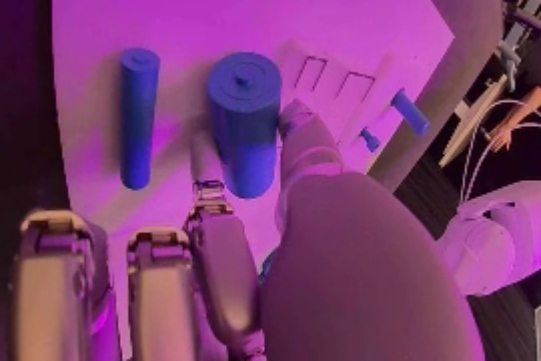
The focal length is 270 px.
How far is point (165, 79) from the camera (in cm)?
10.3
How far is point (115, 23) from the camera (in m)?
0.075
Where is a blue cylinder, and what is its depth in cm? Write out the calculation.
Position in the image: (245, 87)
Endpoints: (213, 125), (275, 125)
Size in the image = 275 - 213 = 62 px
Physical size ≈ 2.7 cm
Distance = focal length * physical size / size in the image = 270 * 2.7 / 62 = 11.8 cm
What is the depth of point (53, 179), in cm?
9.8
